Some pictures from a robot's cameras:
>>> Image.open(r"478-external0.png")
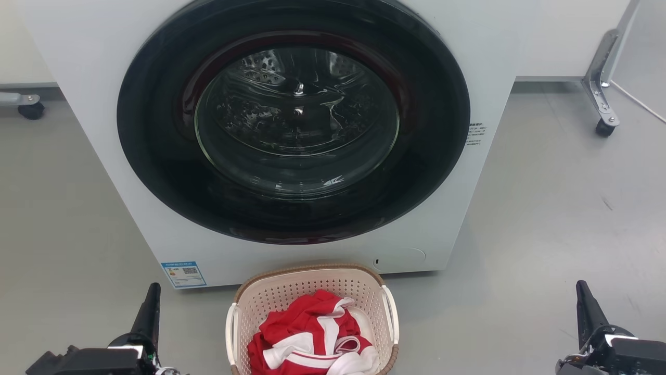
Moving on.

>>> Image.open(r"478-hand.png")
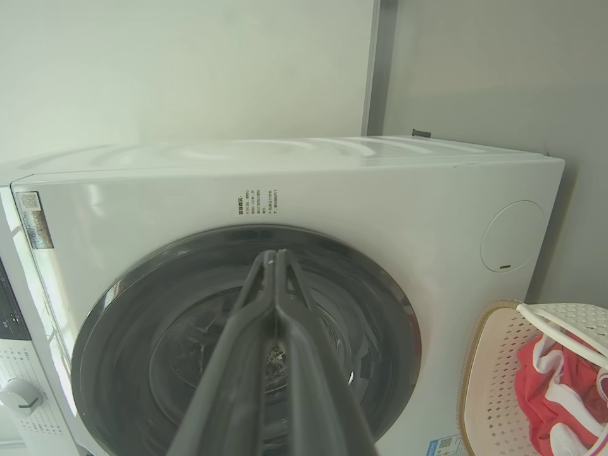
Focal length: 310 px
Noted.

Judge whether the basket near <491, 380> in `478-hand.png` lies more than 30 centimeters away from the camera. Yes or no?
Yes.
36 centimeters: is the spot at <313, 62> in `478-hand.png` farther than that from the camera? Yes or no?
Yes.
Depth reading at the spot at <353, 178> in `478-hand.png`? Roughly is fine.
Approx. 39 centimeters.
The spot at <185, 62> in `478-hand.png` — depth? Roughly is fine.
Approx. 82 centimeters.
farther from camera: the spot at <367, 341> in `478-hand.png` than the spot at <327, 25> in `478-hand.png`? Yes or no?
No.
